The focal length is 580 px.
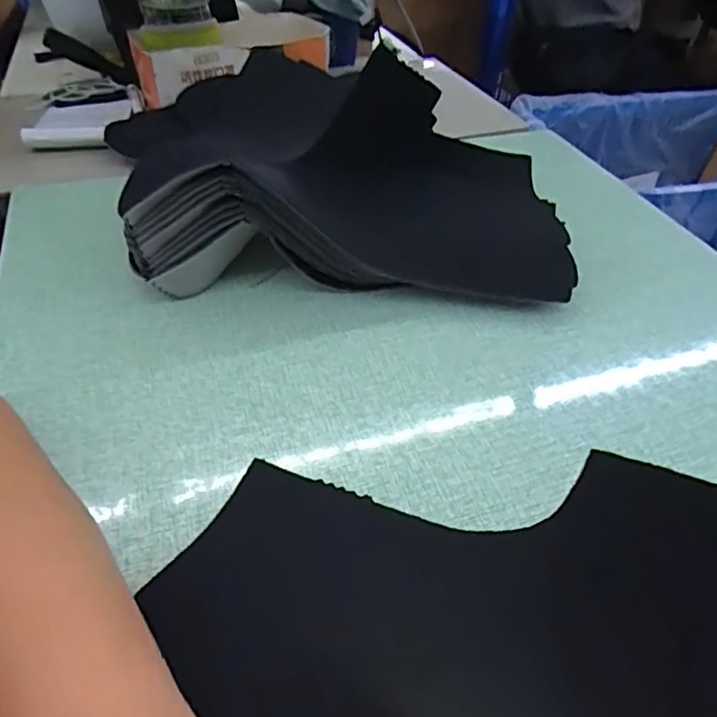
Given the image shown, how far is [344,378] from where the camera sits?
0.341m

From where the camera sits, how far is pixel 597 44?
1.273 m

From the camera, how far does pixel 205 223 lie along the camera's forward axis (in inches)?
13.90

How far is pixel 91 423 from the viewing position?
0.308 m

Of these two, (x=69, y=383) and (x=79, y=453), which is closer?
(x=79, y=453)

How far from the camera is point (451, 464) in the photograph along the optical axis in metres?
0.298

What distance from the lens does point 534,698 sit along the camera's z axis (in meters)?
0.200

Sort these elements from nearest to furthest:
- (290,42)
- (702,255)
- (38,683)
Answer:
(38,683) → (702,255) → (290,42)

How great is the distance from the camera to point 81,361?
342 millimetres

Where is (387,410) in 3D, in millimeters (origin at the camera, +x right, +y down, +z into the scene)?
(16, 29, 321)

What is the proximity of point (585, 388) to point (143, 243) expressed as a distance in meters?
0.281

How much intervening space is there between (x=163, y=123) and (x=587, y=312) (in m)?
0.437

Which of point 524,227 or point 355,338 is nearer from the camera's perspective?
point 355,338

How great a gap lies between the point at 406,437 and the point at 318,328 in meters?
0.101

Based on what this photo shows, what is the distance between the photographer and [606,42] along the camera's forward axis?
4.165 ft

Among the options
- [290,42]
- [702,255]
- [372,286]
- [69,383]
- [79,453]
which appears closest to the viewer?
[79,453]

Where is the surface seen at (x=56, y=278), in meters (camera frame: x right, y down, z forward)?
(-0.209, -0.055, 0.399)

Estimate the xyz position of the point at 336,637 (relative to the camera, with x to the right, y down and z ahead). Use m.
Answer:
(-0.008, 0.104, 0.214)

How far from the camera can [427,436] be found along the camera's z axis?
1.010 feet

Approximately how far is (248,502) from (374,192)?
26.3cm

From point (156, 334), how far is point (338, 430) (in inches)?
5.46

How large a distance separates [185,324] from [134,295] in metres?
0.047

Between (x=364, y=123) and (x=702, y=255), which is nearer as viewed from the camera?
(x=364, y=123)
